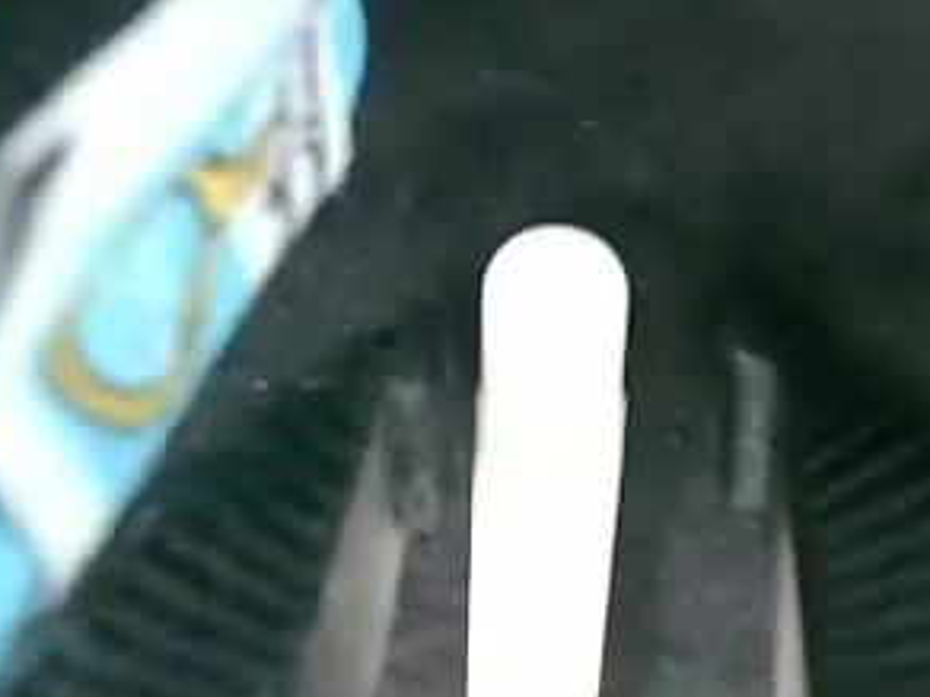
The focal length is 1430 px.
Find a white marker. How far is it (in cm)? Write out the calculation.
Pixel: (555, 291)
Edge pixels: (469, 576), (605, 589)
Size in the image = sqrt((605 - 469)^2 + (589 - 576)^2) = 137 px
True size: about 1.2 cm
Depth = focal length * true size / size in the image = 1430 * 1.2 / 137 = 12.5 cm
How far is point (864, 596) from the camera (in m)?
0.09
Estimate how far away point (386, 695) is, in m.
0.14
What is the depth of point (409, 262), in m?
0.12
